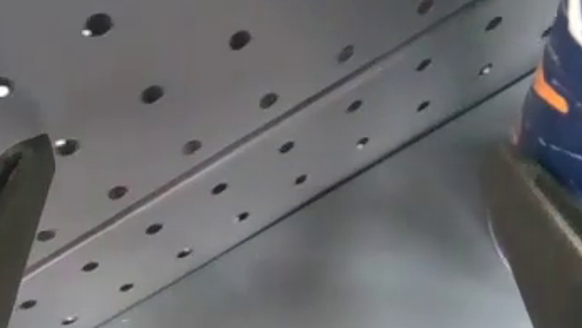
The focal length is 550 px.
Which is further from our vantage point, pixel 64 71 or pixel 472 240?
pixel 472 240

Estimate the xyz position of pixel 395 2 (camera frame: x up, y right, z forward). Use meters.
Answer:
(0.041, 0.026, 0.149)

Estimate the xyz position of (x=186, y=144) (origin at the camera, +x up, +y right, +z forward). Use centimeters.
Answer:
(0.5, -2.8, 14.8)

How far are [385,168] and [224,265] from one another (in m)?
0.07

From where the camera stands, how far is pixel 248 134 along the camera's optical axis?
15.7 cm

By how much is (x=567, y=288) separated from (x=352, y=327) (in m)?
0.09

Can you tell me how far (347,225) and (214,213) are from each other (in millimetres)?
49

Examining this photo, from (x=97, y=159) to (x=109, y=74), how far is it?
0.03 metres

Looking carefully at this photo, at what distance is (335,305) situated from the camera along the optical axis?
0.608 feet

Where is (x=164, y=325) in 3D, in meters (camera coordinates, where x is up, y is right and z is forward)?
(-0.058, -0.045, 0.191)

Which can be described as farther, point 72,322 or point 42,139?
point 72,322

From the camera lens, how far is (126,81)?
0.12 m

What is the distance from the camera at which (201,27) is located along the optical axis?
0.12 metres

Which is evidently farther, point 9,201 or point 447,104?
point 447,104

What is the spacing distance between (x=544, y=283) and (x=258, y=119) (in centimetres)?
8.1

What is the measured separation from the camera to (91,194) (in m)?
0.14

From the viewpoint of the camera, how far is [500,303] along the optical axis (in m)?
0.18

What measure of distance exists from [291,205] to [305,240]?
1.4 cm

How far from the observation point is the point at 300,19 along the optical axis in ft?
0.45

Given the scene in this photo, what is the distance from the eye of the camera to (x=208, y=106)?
0.14 meters

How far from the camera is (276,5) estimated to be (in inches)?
5.09
